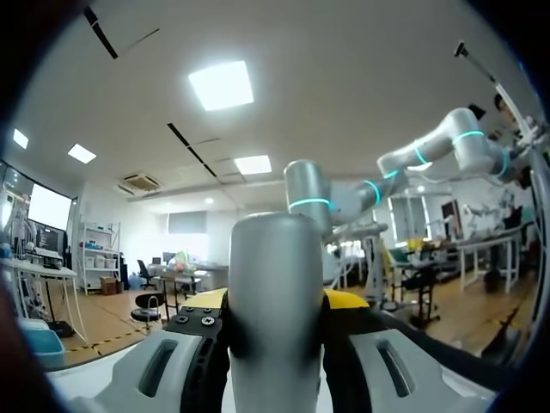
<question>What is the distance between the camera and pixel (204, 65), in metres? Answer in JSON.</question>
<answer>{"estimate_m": 1.21}</answer>
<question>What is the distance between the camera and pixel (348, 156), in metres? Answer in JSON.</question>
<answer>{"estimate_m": 3.12}</answer>
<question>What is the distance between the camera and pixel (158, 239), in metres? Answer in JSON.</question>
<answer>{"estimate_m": 5.05}</answer>
